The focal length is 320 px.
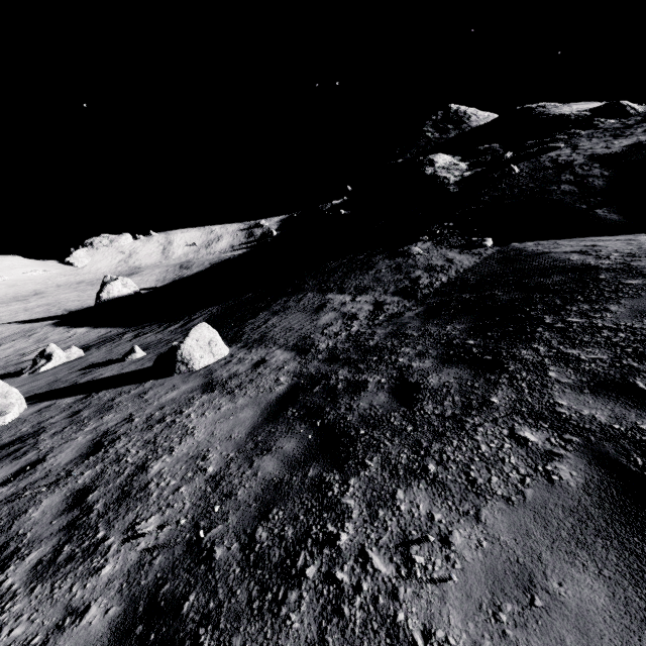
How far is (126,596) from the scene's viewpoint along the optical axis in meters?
2.47

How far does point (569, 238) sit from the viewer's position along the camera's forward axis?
1095 centimetres

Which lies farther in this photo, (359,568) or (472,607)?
(359,568)

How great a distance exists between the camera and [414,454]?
2.89 metres

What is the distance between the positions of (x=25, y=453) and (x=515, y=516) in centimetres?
731

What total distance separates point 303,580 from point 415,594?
72 cm

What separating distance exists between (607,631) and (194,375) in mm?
7621

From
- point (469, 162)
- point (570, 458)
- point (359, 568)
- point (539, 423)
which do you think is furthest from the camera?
point (469, 162)

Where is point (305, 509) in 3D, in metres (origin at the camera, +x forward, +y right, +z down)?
(2.71, -0.15, 1.56)

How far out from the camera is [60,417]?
711 cm

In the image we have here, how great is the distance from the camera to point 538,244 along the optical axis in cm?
1059

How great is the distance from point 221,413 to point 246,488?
6.97 ft

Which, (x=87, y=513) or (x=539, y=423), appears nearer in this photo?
(x=539, y=423)

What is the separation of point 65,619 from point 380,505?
8.18 ft

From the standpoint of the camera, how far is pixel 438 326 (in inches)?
242

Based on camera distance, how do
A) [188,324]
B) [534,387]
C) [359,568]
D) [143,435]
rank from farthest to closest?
[188,324] → [143,435] → [534,387] → [359,568]

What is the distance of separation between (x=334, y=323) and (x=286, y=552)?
257 inches

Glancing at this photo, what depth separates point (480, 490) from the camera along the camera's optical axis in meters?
2.36

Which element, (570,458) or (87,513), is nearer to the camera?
(570,458)

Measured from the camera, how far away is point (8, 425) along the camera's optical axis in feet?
24.5

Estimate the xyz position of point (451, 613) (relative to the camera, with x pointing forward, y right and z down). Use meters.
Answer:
(1.72, 0.69, 1.55)

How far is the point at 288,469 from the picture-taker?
10.9 feet

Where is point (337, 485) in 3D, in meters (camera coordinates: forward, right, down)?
(2.86, 0.13, 1.43)
